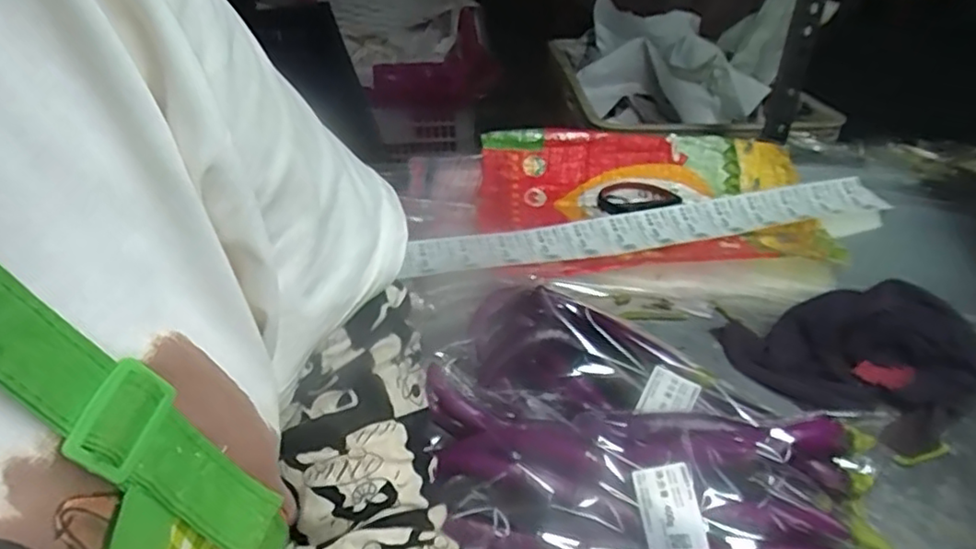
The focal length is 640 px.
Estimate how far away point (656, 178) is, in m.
0.692
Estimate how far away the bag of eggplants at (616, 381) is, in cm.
51.5
